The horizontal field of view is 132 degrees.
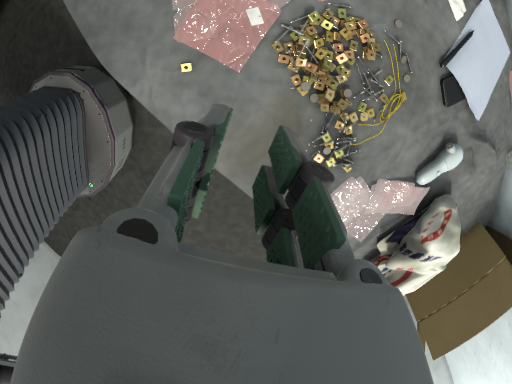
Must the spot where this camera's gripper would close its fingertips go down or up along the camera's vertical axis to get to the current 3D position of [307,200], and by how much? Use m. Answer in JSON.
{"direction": "down", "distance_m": 0.020}

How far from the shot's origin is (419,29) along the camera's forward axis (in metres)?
0.22

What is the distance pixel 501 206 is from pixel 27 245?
1556mm

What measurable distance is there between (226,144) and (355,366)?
33.6cm

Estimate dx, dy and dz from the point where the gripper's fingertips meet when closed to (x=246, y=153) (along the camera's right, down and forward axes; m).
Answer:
(-0.007, -0.045, 0.222)

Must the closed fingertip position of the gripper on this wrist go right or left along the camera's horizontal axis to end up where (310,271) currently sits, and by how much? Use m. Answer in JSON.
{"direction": "right", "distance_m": 0.021}

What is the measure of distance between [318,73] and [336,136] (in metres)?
0.11

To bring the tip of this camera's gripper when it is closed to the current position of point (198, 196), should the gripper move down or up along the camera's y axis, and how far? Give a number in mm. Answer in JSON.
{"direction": "down", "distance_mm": 18}

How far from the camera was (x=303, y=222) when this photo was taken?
0.08 m

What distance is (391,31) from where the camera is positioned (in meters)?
0.23

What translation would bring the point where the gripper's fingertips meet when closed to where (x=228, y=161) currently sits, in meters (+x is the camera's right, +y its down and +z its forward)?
(-0.037, -0.034, 0.229)

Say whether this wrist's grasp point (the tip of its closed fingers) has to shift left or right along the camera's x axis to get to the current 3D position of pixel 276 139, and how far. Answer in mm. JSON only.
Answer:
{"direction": "right", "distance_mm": 20}

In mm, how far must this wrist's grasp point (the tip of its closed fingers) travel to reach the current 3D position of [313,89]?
230

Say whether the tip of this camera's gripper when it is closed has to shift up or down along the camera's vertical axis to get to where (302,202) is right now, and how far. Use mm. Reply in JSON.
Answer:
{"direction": "down", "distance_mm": 20}

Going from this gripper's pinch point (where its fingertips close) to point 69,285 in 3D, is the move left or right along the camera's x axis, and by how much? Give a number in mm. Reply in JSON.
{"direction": "left", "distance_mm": 19}

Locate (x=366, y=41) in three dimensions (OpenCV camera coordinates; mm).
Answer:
(158, -215, 239)

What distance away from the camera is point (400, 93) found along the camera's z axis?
0.926ft

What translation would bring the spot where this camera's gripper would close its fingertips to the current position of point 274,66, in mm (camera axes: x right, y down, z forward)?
(33, -157, 144)

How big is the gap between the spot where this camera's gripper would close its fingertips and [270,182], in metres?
0.02

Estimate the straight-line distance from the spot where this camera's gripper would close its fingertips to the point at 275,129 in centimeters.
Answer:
21.9
